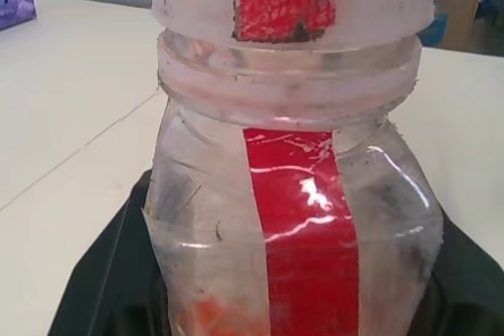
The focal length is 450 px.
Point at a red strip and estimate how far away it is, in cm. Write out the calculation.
Pixel: (305, 219)
Opposite edges: (267, 268), (357, 258)
Apparent size = √((357 − 267)² + (268 − 258)²) = 91 px
Physical size ≈ 1.2 cm
Depth = focal length × physical size / apparent size = 450 × 1.2 / 91 = 5.9 cm
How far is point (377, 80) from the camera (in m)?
0.060
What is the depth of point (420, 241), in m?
0.060
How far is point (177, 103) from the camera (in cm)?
6.7
